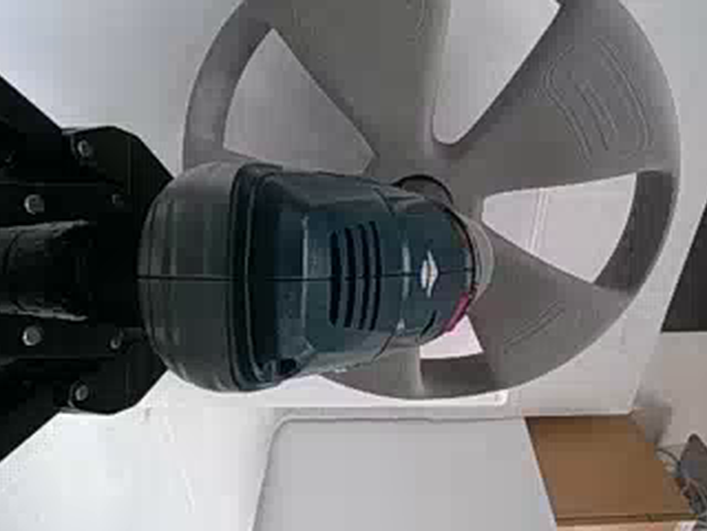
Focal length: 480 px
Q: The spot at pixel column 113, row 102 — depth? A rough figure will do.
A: 0.35 metres.
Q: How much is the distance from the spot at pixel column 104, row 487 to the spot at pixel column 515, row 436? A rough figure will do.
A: 1.02 metres.
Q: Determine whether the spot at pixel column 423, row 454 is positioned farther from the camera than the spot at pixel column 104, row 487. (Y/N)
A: Y.
